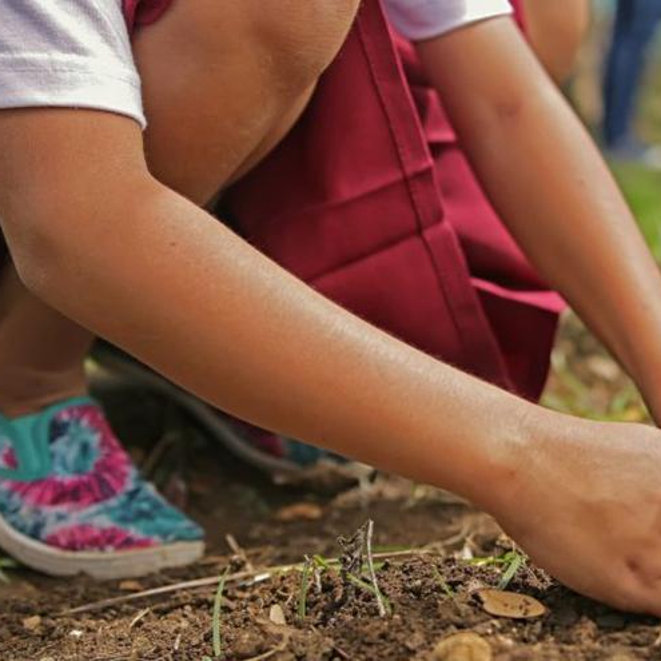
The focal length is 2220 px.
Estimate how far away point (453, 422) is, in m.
0.866
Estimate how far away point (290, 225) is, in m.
1.144
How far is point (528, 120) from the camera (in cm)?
112.6
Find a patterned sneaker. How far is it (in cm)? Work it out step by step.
Location: (241, 433)
Edges: (94, 355), (361, 484)
Span in the image = √((361 − 94)² + (484 − 355)²) = 297 px
Actual span ≈ 16.8 cm
Depth = focal length × actual span ÷ span in the image = 2220 × 16.8 ÷ 297 = 125.6 cm
